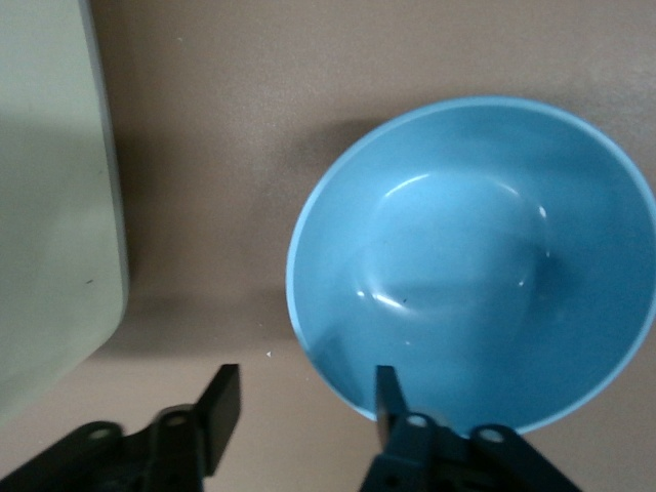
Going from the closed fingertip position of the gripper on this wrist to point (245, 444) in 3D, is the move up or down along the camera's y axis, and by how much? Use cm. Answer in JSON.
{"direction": "down", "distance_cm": 5.2}

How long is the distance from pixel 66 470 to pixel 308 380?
13.6 centimetres

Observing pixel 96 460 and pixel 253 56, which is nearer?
pixel 96 460

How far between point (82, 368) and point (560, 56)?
0.944 ft

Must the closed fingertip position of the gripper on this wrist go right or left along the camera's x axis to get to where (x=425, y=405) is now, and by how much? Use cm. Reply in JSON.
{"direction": "right", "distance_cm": 5.1}

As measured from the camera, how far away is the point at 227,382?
14.2 centimetres

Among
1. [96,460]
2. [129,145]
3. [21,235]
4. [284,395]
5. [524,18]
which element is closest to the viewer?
[96,460]

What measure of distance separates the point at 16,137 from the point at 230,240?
9.4 cm

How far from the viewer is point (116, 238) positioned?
17.7 cm

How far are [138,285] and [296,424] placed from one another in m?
0.116

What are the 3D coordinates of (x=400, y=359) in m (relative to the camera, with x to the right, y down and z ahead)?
(0.032, 0.050, 0.183)

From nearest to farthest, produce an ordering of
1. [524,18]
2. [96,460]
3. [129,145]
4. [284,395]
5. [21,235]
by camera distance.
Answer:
[96,460], [21,235], [524,18], [129,145], [284,395]

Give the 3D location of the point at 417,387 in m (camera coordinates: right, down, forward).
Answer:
(0.038, 0.061, 0.176)

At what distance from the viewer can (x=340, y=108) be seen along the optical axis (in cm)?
17.6

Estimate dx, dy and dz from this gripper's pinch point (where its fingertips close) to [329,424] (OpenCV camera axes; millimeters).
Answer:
(9, 37, 60)

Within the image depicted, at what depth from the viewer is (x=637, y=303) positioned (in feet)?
0.482

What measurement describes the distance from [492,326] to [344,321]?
0.232ft

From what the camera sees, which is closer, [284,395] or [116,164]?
[116,164]

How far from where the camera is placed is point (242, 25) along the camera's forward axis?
0.556ft

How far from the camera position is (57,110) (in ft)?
0.453

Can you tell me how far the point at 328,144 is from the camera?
18.1 cm

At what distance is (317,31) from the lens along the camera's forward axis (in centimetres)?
16.8

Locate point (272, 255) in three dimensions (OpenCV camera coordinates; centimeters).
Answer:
(-2.9, 0.3, 19.8)

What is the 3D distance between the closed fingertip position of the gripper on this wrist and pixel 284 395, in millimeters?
62

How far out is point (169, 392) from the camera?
22.6cm

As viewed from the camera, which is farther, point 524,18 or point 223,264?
point 223,264

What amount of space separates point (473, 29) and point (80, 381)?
10.73 inches
